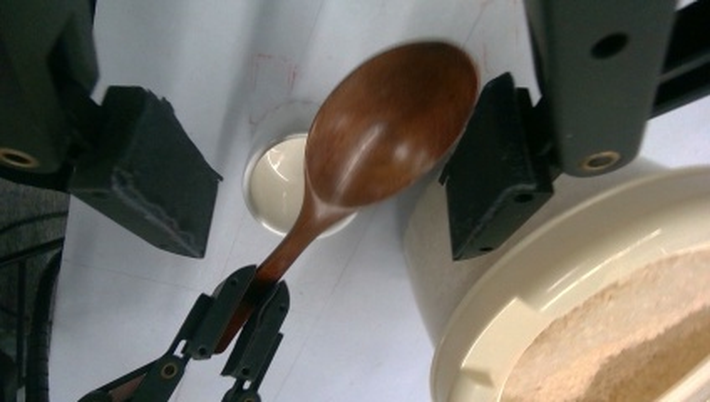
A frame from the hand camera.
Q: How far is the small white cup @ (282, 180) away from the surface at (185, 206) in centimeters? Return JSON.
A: {"estimate_cm": 14.2}
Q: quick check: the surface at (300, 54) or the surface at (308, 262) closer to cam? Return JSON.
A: {"estimate": "surface at (300, 54)"}
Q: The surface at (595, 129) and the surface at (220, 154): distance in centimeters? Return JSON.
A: {"estimate_cm": 22.2}
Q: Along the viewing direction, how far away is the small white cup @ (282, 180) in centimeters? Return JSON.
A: {"estimate_cm": 23.8}
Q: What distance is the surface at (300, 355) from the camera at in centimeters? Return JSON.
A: {"estimate_cm": 34.8}
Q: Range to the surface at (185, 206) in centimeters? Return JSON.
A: {"estimate_cm": 9.7}
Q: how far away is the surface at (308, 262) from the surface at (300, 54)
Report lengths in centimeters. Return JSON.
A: {"estimate_cm": 15.8}
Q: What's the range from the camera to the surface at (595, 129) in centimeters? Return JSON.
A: {"estimate_cm": 6.6}
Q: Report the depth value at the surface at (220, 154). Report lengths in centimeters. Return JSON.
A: {"estimate_cm": 24.2}
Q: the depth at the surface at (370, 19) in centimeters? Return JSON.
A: {"estimate_cm": 21.9}
